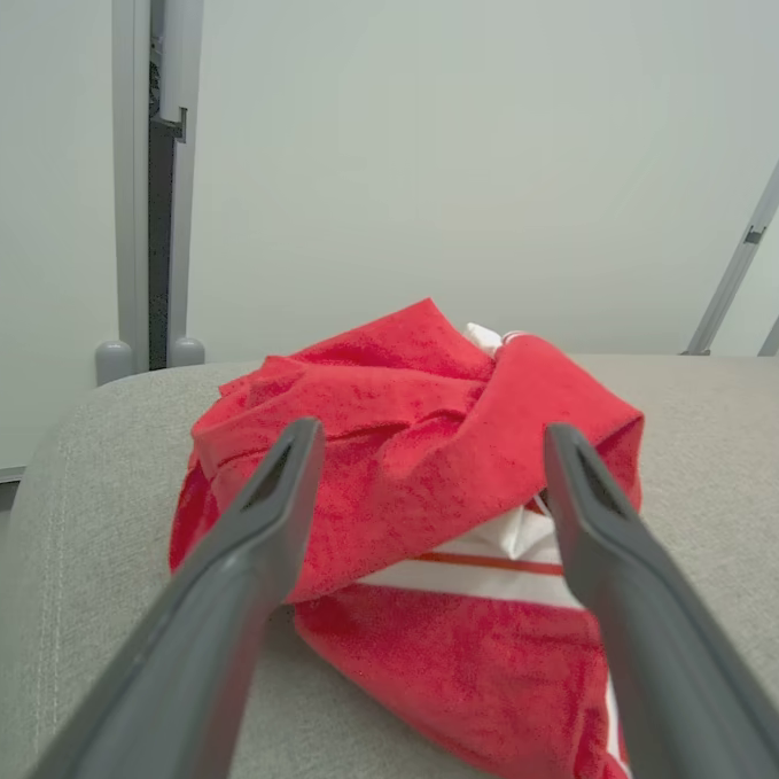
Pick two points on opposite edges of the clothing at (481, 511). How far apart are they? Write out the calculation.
True size ≈ 12.6 cm
Edges: (366, 688), (577, 365)
Apparent size = √((577 − 366)² + (688 − 365)²) = 386 px
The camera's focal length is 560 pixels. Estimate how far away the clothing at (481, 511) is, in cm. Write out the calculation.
Depth = focal length × true size / apparent size = 560 × 12.6 / 386 = 18.3 cm
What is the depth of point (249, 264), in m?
0.670
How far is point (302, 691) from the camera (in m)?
0.207
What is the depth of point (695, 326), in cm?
124.4
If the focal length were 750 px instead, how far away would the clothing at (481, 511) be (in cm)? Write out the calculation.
Depth = focal length × true size / apparent size = 750 × 12.6 / 386 = 24.5 cm
